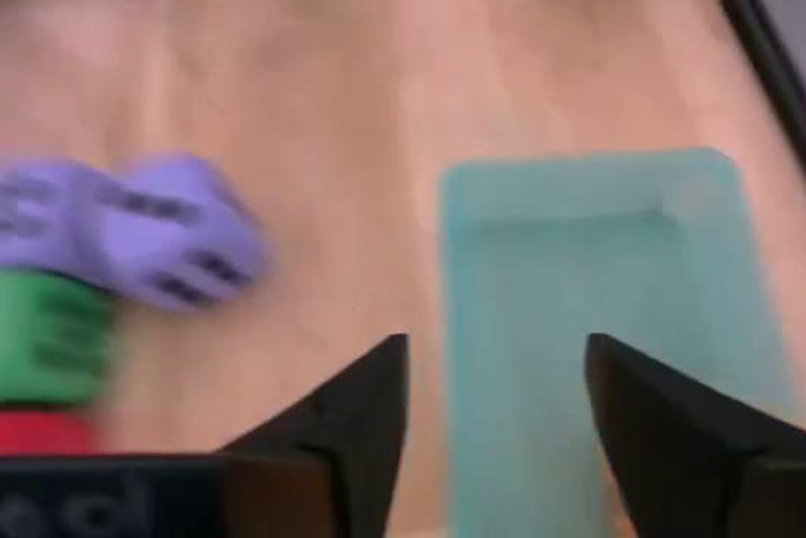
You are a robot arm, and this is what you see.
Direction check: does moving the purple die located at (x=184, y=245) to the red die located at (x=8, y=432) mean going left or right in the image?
left
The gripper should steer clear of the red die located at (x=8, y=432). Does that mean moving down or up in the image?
up
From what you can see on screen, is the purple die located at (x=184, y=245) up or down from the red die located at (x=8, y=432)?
up
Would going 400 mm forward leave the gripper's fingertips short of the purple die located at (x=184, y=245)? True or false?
false
